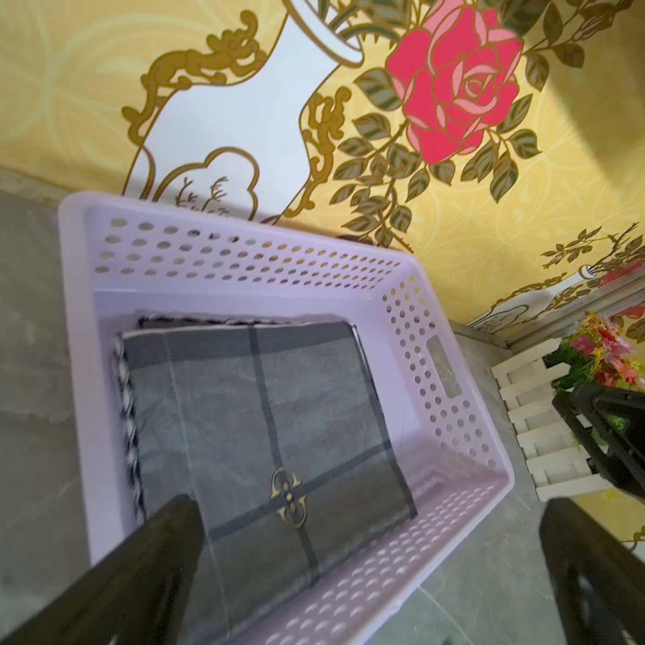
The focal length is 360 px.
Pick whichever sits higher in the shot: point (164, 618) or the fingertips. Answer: the fingertips
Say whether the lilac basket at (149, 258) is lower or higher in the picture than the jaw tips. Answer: higher
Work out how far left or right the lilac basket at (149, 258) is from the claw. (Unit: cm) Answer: 15.0 cm left
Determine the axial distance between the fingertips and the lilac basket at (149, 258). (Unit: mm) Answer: 177 mm
